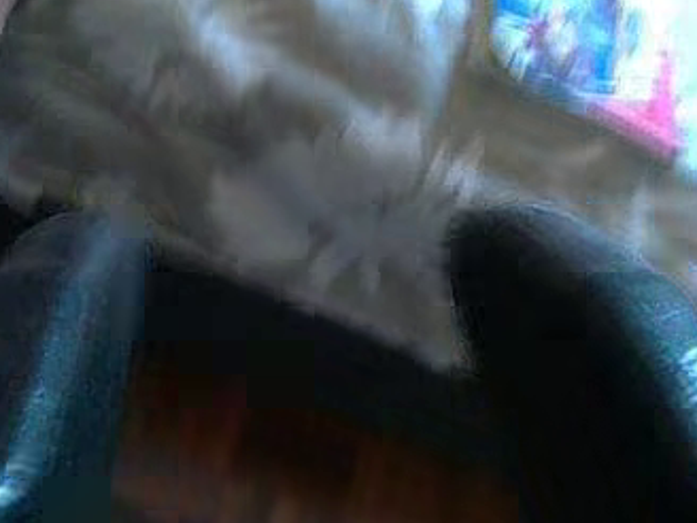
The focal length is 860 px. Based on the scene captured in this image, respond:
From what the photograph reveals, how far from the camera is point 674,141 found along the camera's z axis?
1.838ft

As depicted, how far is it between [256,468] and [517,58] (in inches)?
19.61

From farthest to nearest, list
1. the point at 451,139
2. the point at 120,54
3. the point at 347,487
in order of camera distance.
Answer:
the point at 347,487
the point at 451,139
the point at 120,54

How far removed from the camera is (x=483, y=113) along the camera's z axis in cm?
50.0

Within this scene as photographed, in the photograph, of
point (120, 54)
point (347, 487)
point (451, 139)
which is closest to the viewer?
point (120, 54)

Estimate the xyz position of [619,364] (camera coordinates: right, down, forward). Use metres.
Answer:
(0.021, 0.008, 0.070)

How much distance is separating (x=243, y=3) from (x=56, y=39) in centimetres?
9.9

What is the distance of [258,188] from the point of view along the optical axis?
18.86 inches

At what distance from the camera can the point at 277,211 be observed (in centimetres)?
49.4

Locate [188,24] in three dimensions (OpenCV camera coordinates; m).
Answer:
(-0.083, -0.122, 0.428)

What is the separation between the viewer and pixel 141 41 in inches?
16.53

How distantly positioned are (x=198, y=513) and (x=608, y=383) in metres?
0.783

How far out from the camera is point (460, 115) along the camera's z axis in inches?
19.51

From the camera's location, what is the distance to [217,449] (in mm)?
824

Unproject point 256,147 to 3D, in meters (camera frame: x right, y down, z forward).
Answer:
(-0.052, -0.062, 0.460)

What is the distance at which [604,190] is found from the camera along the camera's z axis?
540 mm

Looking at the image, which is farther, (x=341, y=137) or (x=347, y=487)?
(x=347, y=487)

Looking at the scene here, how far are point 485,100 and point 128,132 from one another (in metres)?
0.204

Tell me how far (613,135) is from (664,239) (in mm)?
76

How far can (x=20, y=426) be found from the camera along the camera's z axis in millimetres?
57

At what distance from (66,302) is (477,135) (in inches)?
17.67

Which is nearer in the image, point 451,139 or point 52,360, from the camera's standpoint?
point 52,360
